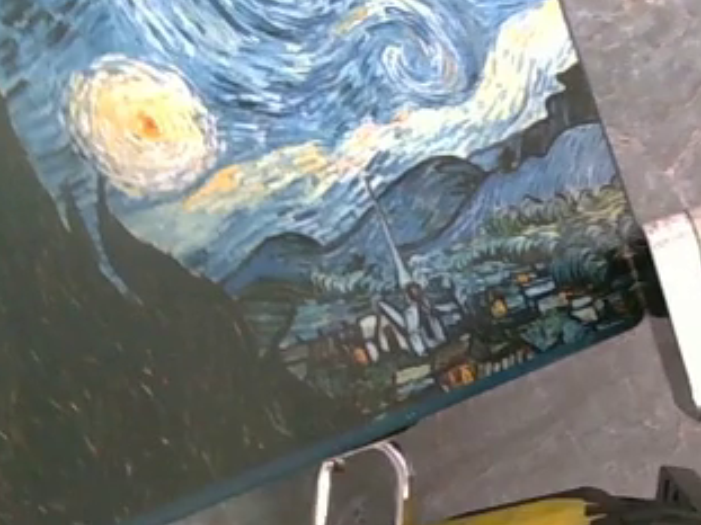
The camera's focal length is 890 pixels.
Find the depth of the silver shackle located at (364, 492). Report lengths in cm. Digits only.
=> 23.7
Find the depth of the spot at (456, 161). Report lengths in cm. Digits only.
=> 19.0
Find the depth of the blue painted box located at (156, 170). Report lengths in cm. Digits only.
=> 15.4
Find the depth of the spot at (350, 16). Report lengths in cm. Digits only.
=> 18.2
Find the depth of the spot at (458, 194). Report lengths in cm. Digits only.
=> 18.8
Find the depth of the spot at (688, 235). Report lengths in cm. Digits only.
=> 16.0
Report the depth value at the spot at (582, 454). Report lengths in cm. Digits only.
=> 27.8
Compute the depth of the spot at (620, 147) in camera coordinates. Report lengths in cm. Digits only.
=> 33.0
